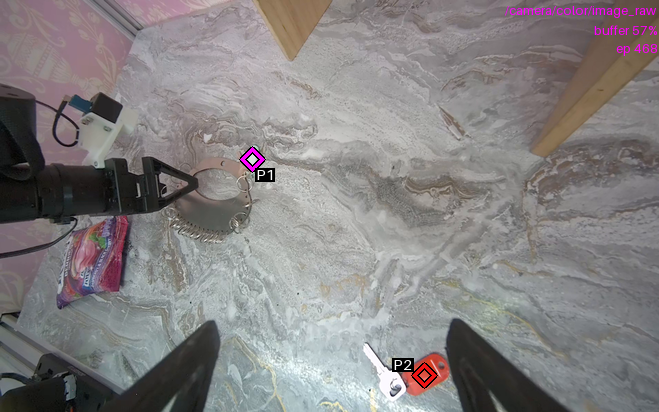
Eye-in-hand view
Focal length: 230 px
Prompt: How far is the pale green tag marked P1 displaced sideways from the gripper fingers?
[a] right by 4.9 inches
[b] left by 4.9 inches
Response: [b] left by 4.9 inches

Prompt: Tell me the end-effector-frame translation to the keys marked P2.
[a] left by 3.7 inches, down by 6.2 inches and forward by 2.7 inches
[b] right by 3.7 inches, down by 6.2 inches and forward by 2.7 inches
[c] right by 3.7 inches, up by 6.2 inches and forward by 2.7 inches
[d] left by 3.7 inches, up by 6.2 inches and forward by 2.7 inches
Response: [b] right by 3.7 inches, down by 6.2 inches and forward by 2.7 inches

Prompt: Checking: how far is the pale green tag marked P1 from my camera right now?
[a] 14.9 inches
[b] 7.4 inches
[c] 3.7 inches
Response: [a] 14.9 inches

